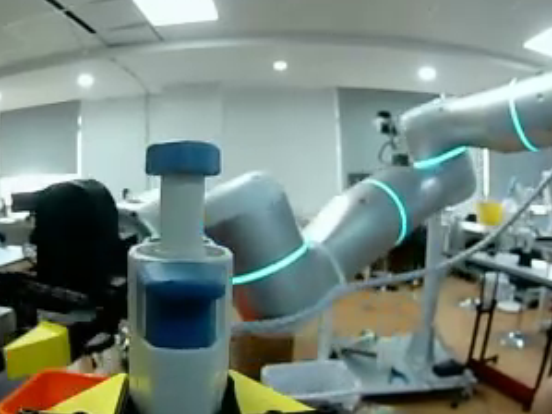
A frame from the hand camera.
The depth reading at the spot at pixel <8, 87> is three hundred eighty-eight centimetres.
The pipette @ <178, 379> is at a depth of eleven centimetres.
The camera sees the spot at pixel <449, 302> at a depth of three hundred eighty-two centimetres.
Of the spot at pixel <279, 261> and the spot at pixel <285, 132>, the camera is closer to the spot at pixel <279, 261>.
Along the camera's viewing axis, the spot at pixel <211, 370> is eleven centimetres out.
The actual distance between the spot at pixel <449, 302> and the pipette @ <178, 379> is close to four hundred twenty-seven centimetres.
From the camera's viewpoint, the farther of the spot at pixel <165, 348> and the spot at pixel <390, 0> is the spot at pixel <390, 0>.
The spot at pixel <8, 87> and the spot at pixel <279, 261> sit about five hundred two centimetres from each other.
